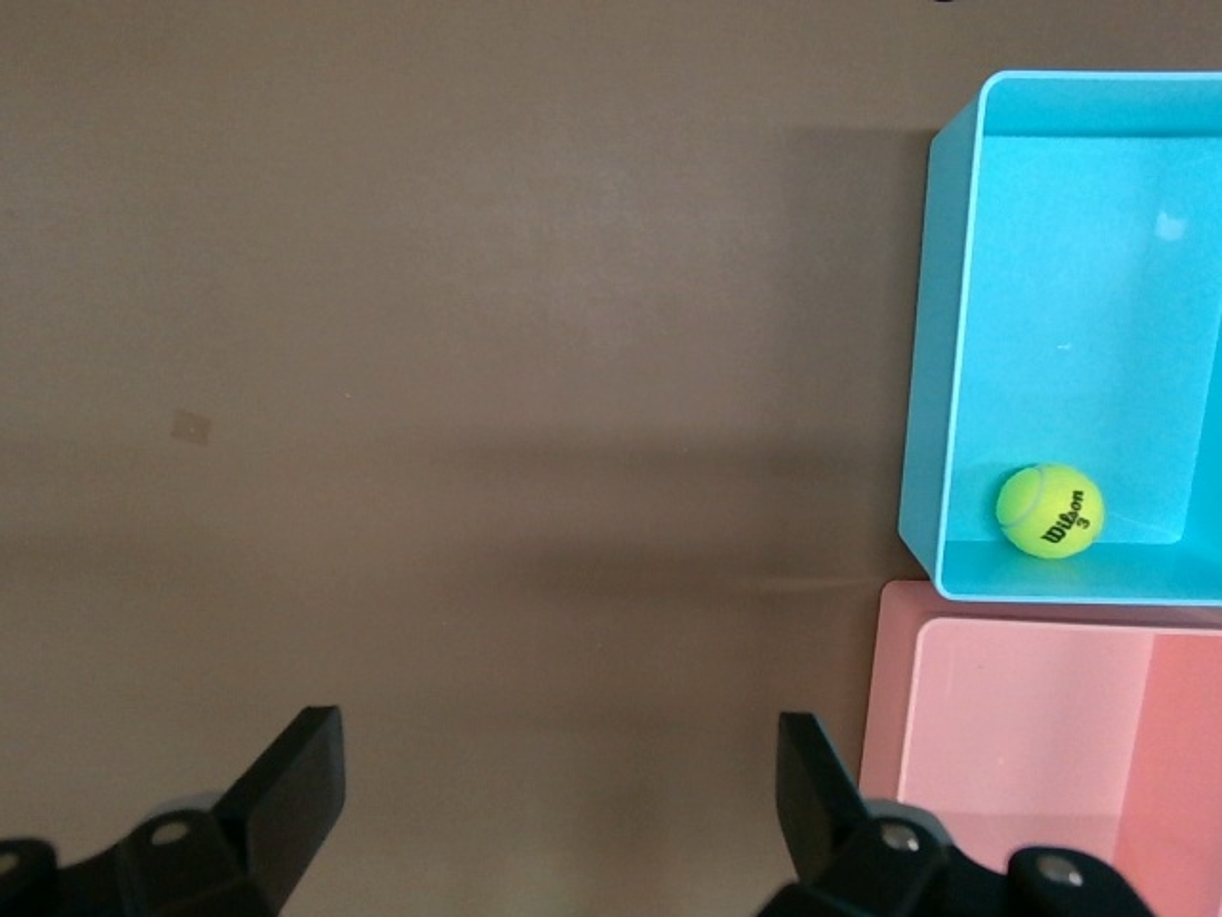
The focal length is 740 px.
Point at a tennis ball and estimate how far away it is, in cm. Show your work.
Pixel: (1051, 511)
Opposite edges: (1050, 465), (1050, 558)
Size in pixels = 558 - 465 = 93 px
Physical size ≈ 6.6 cm
Depth = focal length · physical size / size in pixels = 740 · 6.6 / 93 = 52.5 cm
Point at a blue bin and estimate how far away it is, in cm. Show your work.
Pixel: (942, 344)
Opposite edges: (1060, 71), (1060, 602)
Size in pixels = 602 - 71 = 531 px
Physical size ≈ 31.6 cm
Depth = focal length · physical size / size in pixels = 740 · 31.6 / 531 = 44.0 cm
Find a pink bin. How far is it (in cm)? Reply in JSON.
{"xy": [1070, 746], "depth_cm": 59.8}
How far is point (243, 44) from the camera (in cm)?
52.4
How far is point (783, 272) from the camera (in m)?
0.541
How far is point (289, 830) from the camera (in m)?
0.125
